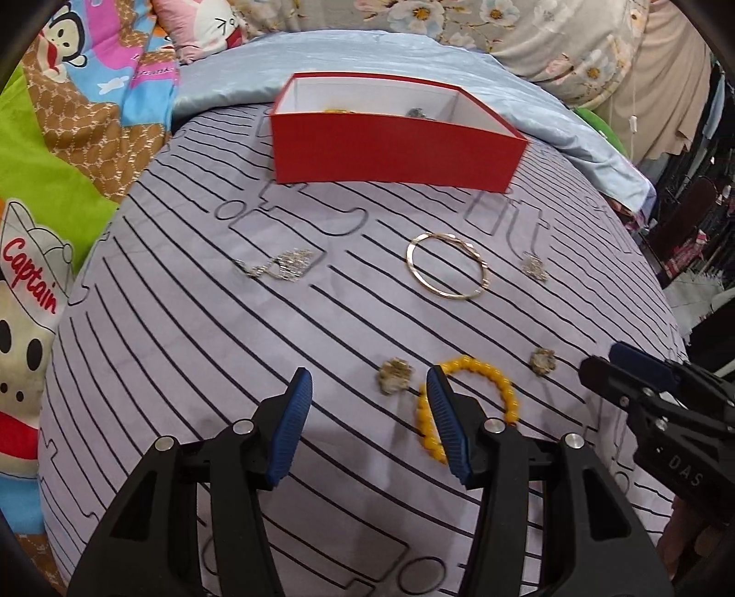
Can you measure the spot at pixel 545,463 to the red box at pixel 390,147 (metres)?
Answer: Straight line: 0.227 metres.
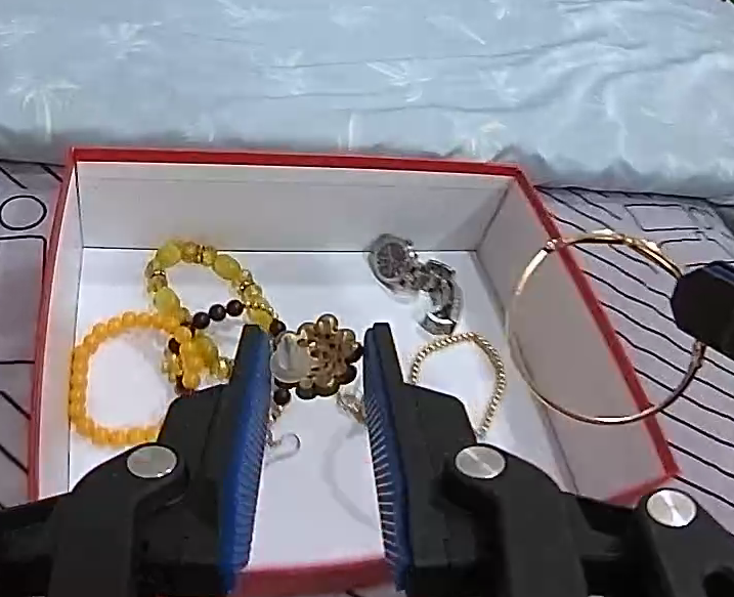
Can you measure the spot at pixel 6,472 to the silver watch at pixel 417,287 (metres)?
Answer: Straight line: 0.219 metres.
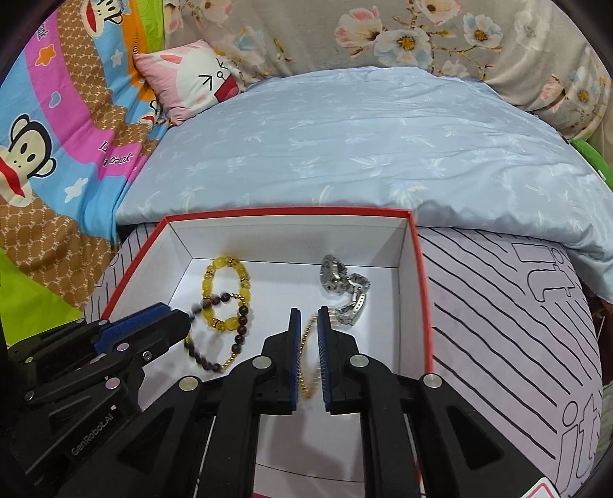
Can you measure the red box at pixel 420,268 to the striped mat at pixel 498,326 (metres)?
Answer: Straight line: 0.108 metres.
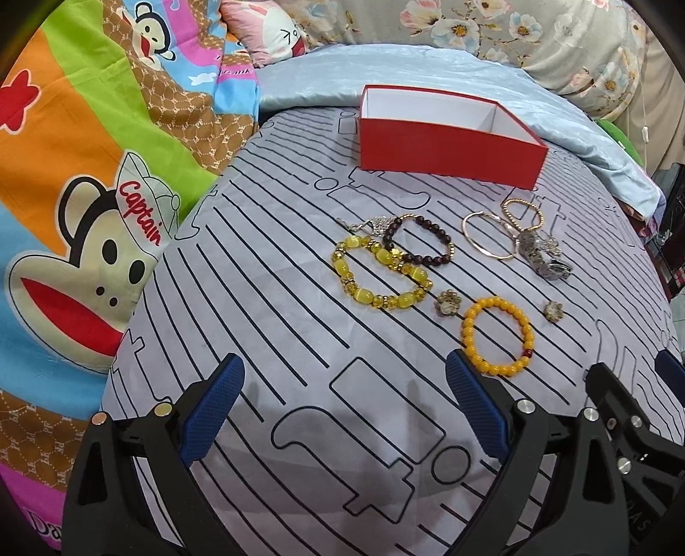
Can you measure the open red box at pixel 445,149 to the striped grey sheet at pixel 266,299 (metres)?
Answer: Straight line: 0.236 metres.
